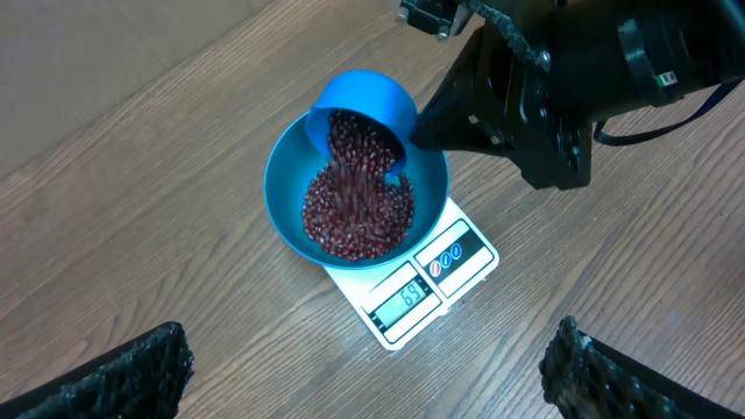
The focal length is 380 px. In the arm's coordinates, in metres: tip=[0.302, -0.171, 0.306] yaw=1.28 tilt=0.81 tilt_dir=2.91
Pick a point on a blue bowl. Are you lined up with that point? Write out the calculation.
Blue bowl: at (296, 163)
Where the gripper would land if it went straight down: (390, 348)
Gap right in the picture ~ -0.093 m
Gap up in the picture ~ 0.175 m
Picture right, in the arm's axes = (cos(yaw), sin(yaw)) = (cos(1.28), sin(1.28)) = (0.287, 0.958)
Picture up, in the arm's axes = (-sin(yaw), cos(yaw)) = (-0.958, 0.287)
Move = gap right * picture right + gap up * picture up = -0.093 * (0.287, 0.958) + 0.175 * (-0.958, 0.287) = (-0.194, -0.039) m
Goal = tip + move = (0.302, -0.171) + (-0.194, -0.039) = (0.108, -0.210) m
Length of the move = sqrt((-0.194)**2 + (-0.039)**2) = 0.198 m
Lined up (within 0.02 m)? 0.198 >= 0.02, so no
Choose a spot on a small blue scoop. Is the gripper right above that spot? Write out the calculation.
Small blue scoop: at (363, 92)
Where the gripper would land if it went straight down: (390, 348)
Gap right in the picture ~ -0.015 m
Gap up in the picture ~ 0.168 m
Picture right, in the arm's axes = (cos(yaw), sin(yaw)) = (cos(1.28), sin(1.28)) = (0.287, 0.958)
Picture up, in the arm's axes = (-sin(yaw), cos(yaw)) = (-0.958, 0.287)
Move = gap right * picture right + gap up * picture up = -0.015 * (0.287, 0.958) + 0.168 * (-0.958, 0.287) = (-0.165, 0.034) m
Goal = tip + move = (0.302, -0.171) + (-0.165, 0.034) = (0.137, -0.137) m
Length of the move = sqrt((-0.165)**2 + 0.034**2) = 0.168 m
Lined up (within 0.02 m)? 0.168 >= 0.02, so no
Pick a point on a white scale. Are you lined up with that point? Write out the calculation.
White scale: at (402, 292)
Where the gripper would land if it went straight down: (390, 348)
Gap right in the picture ~ 0.012 m
Gap up in the picture ~ 0.054 m
Picture right, in the arm's axes = (cos(yaw), sin(yaw)) = (cos(1.28), sin(1.28)) = (0.287, 0.958)
Picture up, in the arm's axes = (-sin(yaw), cos(yaw)) = (-0.958, 0.287)
Move = gap right * picture right + gap up * picture up = 0.012 * (0.287, 0.958) + 0.054 * (-0.958, 0.287) = (-0.048, 0.027) m
Goal = tip + move = (0.302, -0.171) + (-0.048, 0.027) = (0.254, -0.144) m
Length of the move = sqrt((-0.048)**2 + 0.027**2) = 0.055 m
Lined up (within 0.02 m)? 0.055 >= 0.02, so no
